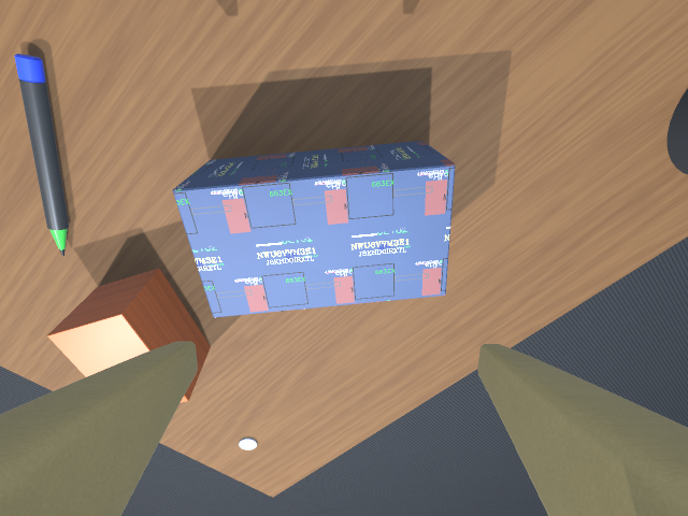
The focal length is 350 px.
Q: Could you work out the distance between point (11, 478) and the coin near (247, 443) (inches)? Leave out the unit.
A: 14.9
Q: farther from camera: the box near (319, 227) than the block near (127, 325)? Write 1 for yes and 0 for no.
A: 0
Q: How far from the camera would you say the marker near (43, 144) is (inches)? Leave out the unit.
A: 8.5
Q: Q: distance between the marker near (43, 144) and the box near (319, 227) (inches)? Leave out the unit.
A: 7.2
